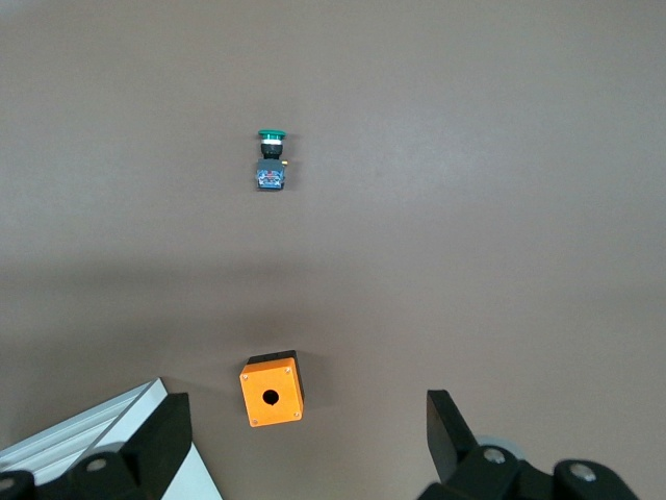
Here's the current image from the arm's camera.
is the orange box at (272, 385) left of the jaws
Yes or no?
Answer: Yes.
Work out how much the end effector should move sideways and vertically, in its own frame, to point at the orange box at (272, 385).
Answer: Left 2.8 in, down 6.6 in.
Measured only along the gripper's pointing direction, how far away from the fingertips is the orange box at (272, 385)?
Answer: 14.5 in.
